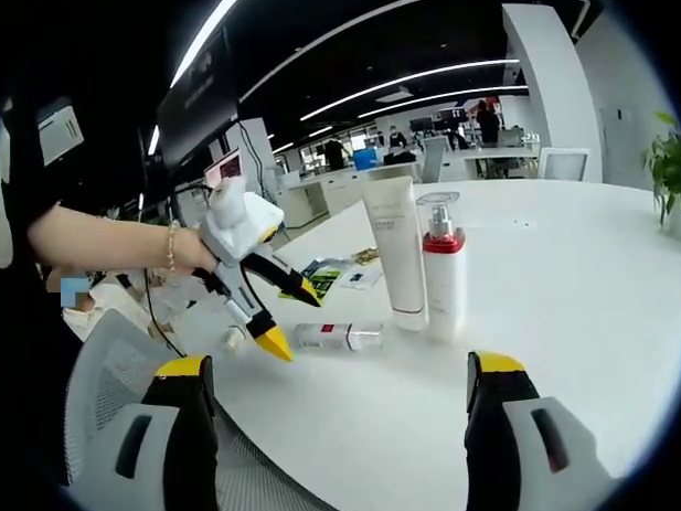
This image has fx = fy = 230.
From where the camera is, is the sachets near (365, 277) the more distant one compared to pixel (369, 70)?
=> No.
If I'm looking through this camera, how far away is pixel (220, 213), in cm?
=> 19.8 cm.
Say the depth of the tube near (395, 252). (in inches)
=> 9.5 in.
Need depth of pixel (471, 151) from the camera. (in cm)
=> 236.9 cm.
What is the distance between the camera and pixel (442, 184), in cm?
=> 100.2 cm.
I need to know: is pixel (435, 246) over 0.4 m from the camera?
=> No.
